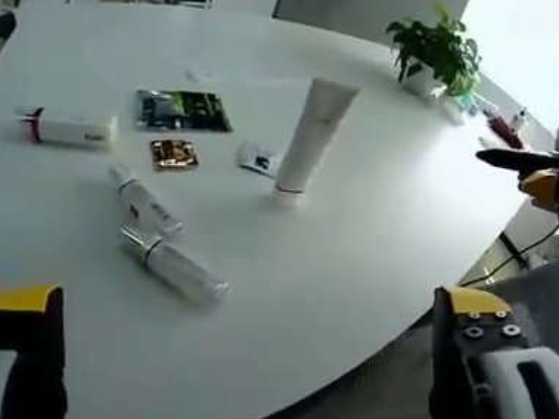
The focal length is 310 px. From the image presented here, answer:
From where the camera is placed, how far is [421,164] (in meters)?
0.659

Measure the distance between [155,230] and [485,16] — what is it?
8.985 ft

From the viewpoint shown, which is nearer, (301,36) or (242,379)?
(242,379)

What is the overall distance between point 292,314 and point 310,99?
0.756 ft

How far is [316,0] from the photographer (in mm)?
2917

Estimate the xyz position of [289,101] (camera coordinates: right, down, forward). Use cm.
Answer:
(2.4, -23.3, 64.6)

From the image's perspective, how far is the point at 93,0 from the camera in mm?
1596

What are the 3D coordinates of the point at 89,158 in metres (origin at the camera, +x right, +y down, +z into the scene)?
(-0.254, -0.059, 0.357)

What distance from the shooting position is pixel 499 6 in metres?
1.601

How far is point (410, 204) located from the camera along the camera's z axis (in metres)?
0.538

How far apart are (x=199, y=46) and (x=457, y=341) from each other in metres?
0.815

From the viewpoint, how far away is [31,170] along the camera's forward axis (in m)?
0.306

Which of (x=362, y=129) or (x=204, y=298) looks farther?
(x=362, y=129)

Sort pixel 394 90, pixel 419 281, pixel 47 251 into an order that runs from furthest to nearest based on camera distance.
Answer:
pixel 394 90 → pixel 419 281 → pixel 47 251

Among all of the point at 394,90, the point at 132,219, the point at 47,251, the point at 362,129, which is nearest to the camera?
the point at 47,251

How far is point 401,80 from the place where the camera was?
3.386 feet

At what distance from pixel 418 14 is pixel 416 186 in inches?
96.98

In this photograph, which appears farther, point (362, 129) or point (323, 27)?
point (323, 27)

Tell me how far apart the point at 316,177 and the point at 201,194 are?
7.57 inches

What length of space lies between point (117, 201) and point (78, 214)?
0.168 feet

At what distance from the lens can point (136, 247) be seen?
0.292 meters

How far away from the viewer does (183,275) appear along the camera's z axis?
28.8 cm

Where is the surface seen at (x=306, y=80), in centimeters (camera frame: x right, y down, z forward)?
(7.3, -33.1, 75.7)
